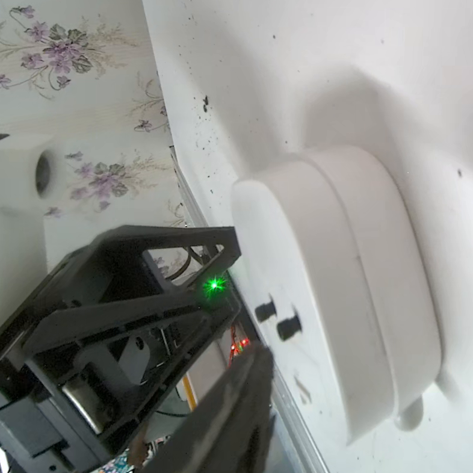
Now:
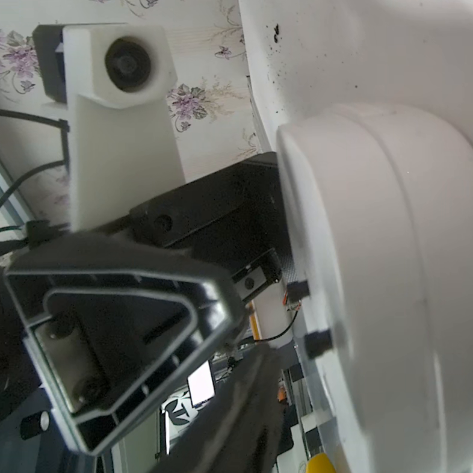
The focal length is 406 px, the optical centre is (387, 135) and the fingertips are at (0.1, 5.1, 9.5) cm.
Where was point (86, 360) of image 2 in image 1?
[95, 396]
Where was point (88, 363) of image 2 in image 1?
[96, 398]
